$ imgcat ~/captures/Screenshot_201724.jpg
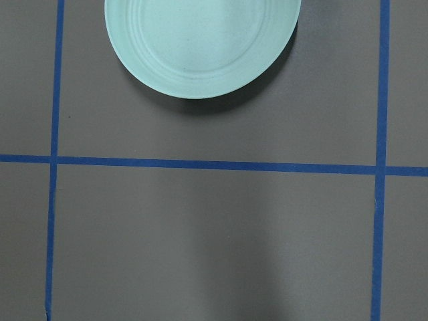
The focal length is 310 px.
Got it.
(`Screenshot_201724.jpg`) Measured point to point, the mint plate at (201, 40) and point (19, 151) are 11 inches apart.
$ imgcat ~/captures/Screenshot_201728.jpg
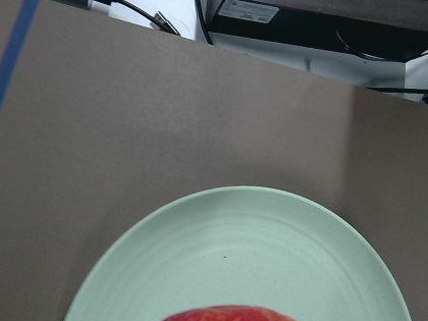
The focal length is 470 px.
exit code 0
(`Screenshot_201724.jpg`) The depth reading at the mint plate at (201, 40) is 15 inches.
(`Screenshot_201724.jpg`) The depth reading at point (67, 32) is 16 inches.
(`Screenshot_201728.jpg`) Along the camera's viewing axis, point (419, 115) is 15 inches out.
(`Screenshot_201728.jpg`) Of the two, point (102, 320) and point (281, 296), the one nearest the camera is point (102, 320).
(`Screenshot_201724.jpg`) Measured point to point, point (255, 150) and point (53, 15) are 13 inches apart.
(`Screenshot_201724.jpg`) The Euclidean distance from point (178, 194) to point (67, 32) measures 10 inches.
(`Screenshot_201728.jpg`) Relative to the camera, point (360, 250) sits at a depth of 13 inches.
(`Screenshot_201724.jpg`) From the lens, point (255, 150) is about 15 inches away.
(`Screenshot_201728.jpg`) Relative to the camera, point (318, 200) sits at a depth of 14 inches.
